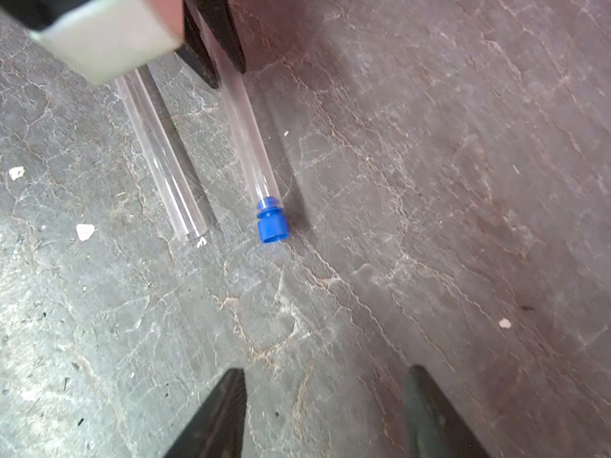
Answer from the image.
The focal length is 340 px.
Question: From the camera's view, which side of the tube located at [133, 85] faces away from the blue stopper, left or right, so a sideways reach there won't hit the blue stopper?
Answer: left

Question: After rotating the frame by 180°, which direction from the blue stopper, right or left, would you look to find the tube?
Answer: right

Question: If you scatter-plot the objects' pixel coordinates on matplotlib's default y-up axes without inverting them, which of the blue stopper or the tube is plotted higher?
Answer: the blue stopper

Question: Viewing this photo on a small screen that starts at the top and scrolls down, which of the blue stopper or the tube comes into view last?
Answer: the blue stopper

